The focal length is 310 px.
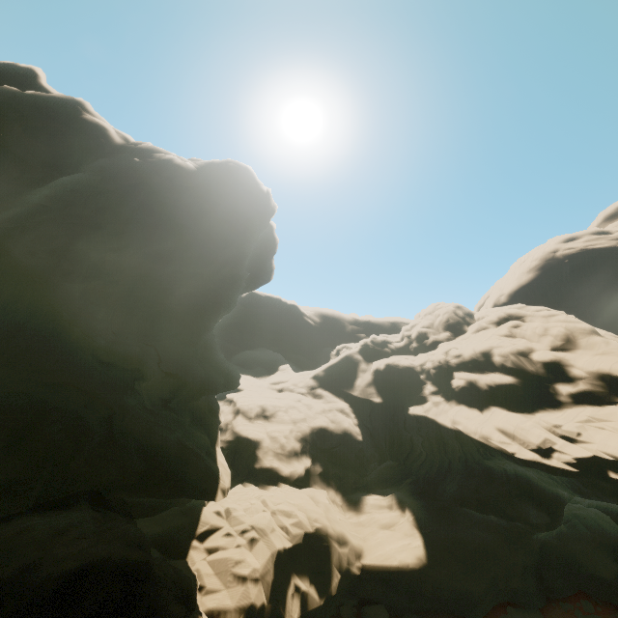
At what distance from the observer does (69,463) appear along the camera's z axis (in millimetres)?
11711

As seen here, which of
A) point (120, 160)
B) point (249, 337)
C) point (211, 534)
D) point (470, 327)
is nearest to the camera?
point (211, 534)

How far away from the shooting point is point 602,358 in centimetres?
2336

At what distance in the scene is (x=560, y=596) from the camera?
25.0m

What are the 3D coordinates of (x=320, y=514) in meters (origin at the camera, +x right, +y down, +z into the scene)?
(0.79, 14.52, 21.86)

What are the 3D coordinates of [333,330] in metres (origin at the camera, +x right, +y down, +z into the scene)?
(5.51, 4.86, 69.12)

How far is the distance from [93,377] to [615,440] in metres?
27.7

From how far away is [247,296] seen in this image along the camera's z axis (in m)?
57.2

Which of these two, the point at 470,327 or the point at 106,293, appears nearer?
the point at 106,293

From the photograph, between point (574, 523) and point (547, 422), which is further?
point (574, 523)

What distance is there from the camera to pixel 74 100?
75.8ft

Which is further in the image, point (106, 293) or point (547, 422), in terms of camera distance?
point (547, 422)

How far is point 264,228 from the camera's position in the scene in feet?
91.9

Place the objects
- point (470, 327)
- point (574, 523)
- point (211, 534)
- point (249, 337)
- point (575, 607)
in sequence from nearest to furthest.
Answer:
point (211, 534), point (575, 607), point (574, 523), point (470, 327), point (249, 337)

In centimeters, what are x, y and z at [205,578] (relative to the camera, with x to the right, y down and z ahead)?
(-515, 1339, 1534)

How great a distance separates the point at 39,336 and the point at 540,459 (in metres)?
27.5

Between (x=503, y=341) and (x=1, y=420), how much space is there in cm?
3502

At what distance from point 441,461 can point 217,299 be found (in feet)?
81.4

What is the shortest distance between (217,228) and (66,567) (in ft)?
58.0

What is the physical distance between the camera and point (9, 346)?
13000 mm

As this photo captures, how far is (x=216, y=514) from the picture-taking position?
18797 mm

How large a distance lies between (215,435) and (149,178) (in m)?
16.1

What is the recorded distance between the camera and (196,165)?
24.6 metres
